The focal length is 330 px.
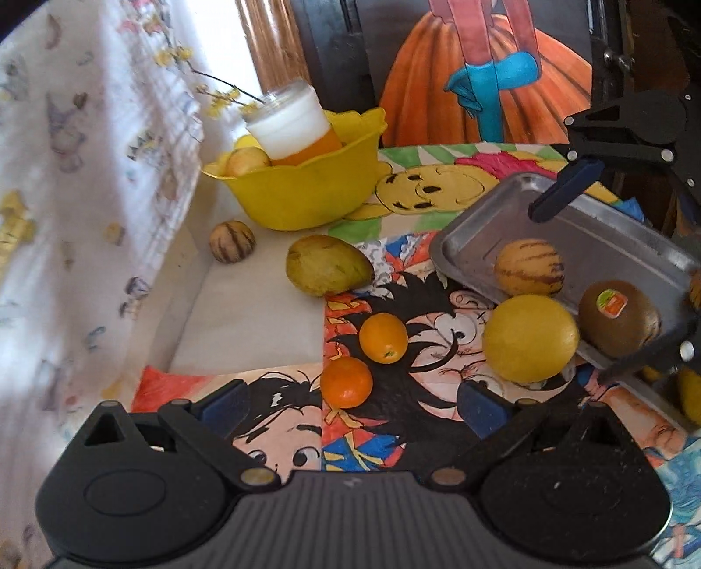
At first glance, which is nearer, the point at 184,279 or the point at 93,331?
the point at 93,331

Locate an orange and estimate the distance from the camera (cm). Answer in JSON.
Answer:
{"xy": [346, 381], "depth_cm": 19.4}

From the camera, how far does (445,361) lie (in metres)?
0.216

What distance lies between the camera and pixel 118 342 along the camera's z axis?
0.586 feet

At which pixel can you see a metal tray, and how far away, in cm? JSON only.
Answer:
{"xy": [614, 232], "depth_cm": 25.4}

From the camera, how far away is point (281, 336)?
0.263 m

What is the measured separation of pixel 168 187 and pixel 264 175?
0.301ft

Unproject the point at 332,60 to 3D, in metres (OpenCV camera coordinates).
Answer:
(-0.043, -0.508, 0.536)

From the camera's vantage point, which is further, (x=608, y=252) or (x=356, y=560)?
(x=608, y=252)

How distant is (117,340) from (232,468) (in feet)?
0.584

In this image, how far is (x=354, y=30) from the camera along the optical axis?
48.7 cm

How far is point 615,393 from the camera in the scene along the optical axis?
0.537 ft

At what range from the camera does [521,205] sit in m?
0.307

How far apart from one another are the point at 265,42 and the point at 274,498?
51.3cm

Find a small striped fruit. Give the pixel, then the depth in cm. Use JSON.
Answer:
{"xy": [232, 240], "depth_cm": 33.4}

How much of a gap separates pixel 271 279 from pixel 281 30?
0.364 metres

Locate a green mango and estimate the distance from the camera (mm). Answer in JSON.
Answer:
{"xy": [329, 265], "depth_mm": 252}

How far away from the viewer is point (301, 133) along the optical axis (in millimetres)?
294

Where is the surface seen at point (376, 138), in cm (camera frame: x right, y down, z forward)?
(2.3, -16.5, 29.3)

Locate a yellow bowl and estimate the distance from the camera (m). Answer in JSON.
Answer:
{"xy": [307, 197], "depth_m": 0.308}

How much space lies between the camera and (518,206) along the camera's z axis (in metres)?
0.307

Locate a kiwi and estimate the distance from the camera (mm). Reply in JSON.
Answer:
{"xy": [618, 317], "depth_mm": 156}

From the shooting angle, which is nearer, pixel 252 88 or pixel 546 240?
pixel 546 240
